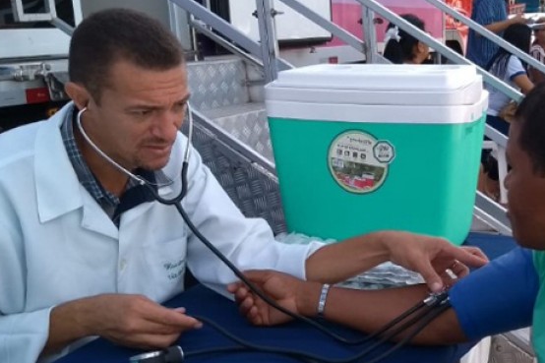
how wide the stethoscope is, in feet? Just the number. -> 0.6
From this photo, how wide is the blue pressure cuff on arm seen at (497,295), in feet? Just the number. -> 0.5
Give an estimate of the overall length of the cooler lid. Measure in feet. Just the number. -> 1.3
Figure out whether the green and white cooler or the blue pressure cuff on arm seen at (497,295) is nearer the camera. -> blue pressure cuff on arm
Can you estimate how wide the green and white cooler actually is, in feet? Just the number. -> 1.2
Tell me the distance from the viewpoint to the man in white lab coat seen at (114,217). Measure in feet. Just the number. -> 5.4
